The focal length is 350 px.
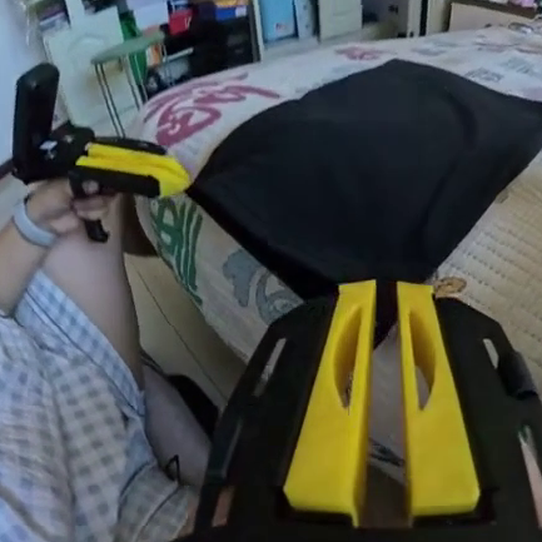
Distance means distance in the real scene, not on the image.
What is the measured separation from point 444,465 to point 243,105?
0.55 m

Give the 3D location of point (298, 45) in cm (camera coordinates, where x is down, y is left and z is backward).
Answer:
(-178.9, -11.1, -254.0)

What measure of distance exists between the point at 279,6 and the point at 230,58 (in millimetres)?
651

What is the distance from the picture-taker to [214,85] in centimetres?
60.2

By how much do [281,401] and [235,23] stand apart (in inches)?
107.30

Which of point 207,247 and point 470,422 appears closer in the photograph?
point 470,422

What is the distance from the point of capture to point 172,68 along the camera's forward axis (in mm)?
2717

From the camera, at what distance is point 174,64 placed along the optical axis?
2697 mm

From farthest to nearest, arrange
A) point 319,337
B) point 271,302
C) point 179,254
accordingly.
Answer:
point 179,254 > point 271,302 > point 319,337

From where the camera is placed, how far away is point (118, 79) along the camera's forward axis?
2.06 m

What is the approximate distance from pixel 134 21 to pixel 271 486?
2.92 metres

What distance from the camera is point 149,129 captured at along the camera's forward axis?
551mm

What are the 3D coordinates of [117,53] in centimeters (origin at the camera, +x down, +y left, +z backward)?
(-104.5, 83.0, -154.4)

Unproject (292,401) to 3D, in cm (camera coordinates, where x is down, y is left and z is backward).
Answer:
(2.9, -0.4, -7.7)

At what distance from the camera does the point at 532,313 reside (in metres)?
0.20

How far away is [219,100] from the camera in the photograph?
1.802 ft

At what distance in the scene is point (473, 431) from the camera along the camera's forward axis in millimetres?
59

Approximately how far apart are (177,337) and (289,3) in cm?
269.1

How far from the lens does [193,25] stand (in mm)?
2397

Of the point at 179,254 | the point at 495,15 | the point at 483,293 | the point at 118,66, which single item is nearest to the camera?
the point at 483,293

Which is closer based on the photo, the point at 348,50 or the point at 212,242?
the point at 212,242

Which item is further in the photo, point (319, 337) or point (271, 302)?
point (271, 302)

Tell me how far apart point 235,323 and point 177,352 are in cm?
61.4
